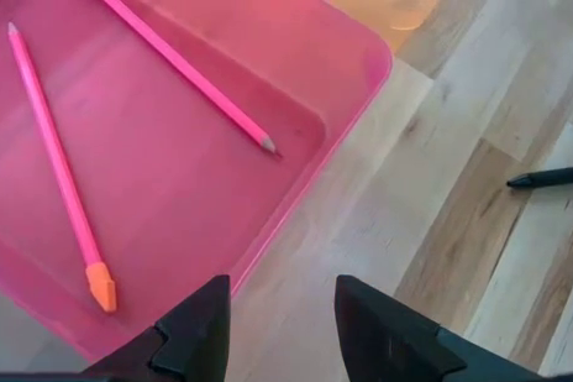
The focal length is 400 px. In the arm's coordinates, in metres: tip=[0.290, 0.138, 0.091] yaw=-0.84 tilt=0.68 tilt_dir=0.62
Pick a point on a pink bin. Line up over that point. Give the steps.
Pink bin: at (140, 161)
Where the gripper would land: (257, 327)
Offset right in the image ≈ -0.067 m
Offset up in the image ≈ 0.092 m
Image right, in the arm's axes = (cos(yaw), sin(yaw)) = (cos(-0.84), sin(-0.84)) = (0.667, -0.745)
Image up, in the arm's axes = (-sin(yaw), cos(yaw)) = (0.745, 0.667)
Move = offset right · image right + offset up · image up = -0.067 · (0.667, -0.745) + 0.092 · (0.745, 0.667) = (0.024, 0.111) m
New position = tip + move = (0.290, 0.138) + (0.024, 0.111) = (0.314, 0.249) m
Length of the move = √(0.024² + 0.111²) = 0.114 m
Lined up before moving (within 0.02 m)? 0.114 ≥ 0.02, so no
